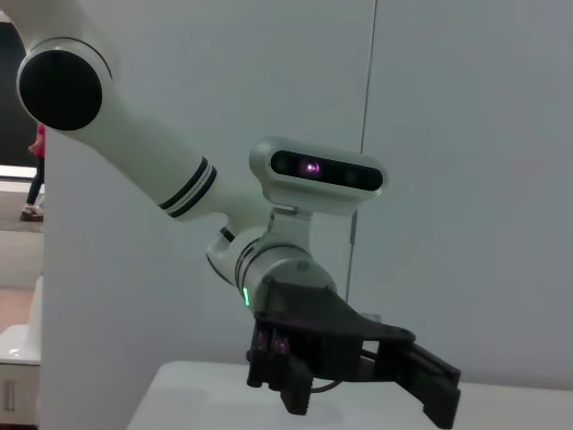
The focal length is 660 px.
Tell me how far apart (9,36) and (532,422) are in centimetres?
643.5

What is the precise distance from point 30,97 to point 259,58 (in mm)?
376

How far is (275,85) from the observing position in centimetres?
79.1

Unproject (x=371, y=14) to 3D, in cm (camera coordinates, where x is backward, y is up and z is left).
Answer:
(-77.7, 23.5, -9.9)

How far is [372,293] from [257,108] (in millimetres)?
271

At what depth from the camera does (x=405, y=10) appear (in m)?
0.78

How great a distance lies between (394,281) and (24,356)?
1.69 meters

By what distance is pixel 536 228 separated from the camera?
816 millimetres

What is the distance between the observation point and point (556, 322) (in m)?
0.83

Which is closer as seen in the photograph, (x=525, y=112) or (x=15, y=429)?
(x=525, y=112)

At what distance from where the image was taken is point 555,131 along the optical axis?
2.618 ft

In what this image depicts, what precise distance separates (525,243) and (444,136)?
0.548 ft

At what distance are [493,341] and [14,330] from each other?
6.536ft

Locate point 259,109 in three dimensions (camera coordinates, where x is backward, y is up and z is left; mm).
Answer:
(-795, 128, 33)

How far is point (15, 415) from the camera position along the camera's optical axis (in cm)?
216.2

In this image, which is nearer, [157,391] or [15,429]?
[157,391]

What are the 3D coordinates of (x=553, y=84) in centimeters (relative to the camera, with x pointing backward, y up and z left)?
(-79.0, 15.4, -31.6)

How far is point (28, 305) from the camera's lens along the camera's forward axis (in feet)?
11.47

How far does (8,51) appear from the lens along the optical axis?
6192mm

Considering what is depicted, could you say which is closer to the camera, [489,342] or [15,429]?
[489,342]

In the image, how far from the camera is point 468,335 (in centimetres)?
83.6
